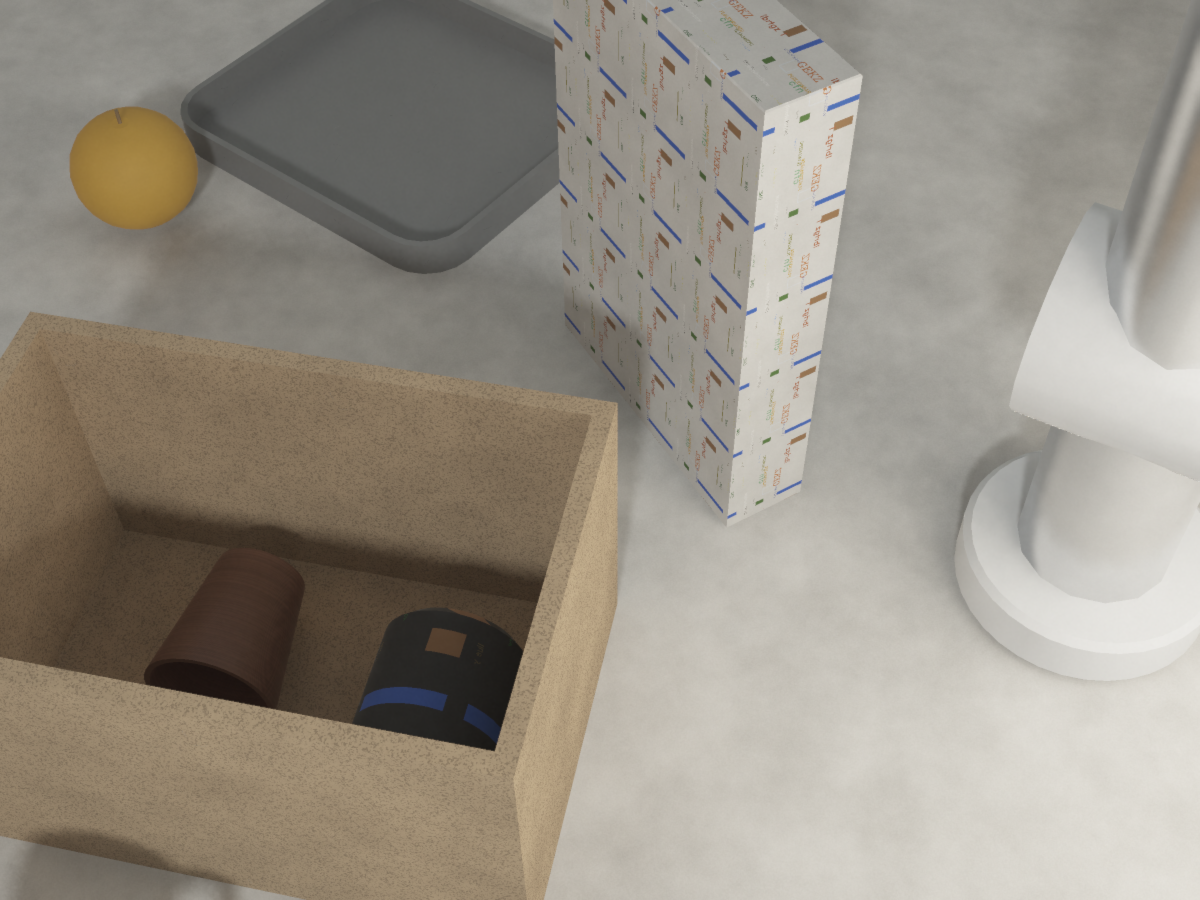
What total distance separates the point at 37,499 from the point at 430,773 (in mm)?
297

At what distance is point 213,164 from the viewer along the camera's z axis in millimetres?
1094

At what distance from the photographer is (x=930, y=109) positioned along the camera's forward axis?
1127mm

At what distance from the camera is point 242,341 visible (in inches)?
38.66

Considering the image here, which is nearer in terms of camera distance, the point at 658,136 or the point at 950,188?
the point at 658,136

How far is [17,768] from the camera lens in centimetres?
69.3

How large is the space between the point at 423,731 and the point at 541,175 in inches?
18.59

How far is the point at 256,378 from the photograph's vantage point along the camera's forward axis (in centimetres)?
74.7

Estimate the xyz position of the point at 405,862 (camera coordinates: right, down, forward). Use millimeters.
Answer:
(-87, 184, 680)

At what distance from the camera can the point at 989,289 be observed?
1006 millimetres

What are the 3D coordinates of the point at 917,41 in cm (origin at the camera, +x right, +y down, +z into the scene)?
(24.6, -31.7, 118.1)

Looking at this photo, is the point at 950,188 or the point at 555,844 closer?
the point at 555,844

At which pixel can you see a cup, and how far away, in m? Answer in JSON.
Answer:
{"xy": [234, 632], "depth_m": 0.761}

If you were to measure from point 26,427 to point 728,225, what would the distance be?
360 millimetres

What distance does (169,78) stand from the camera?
1.159 m

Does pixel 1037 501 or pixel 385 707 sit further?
pixel 1037 501

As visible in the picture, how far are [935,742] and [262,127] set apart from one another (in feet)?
2.161

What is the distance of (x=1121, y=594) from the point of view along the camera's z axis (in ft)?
2.629
